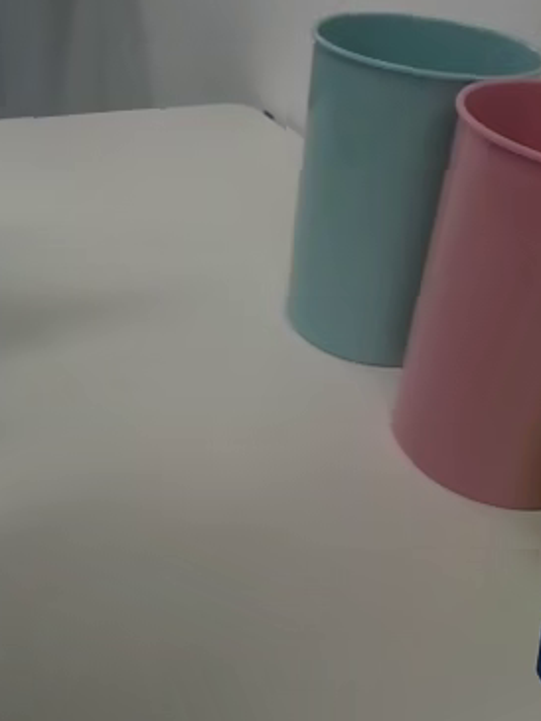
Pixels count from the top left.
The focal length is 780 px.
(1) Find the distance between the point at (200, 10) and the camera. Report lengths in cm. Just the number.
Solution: 123.4
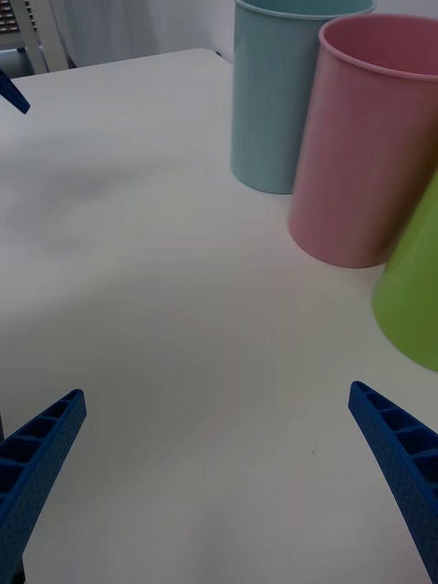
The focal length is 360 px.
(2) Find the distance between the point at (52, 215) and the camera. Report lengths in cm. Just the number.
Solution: 49.3
